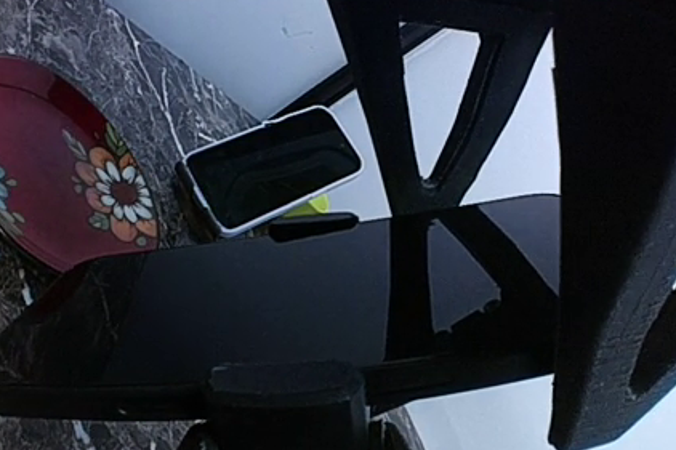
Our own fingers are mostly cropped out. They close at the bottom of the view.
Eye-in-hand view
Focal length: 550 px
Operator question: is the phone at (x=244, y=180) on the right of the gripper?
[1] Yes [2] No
[2]

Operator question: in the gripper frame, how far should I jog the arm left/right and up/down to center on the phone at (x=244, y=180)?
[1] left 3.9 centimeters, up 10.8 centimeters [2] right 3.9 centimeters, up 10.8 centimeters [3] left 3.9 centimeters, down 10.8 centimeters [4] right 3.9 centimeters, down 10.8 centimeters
[3]

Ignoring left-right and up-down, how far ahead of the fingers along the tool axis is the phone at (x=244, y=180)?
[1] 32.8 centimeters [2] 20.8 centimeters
[1]

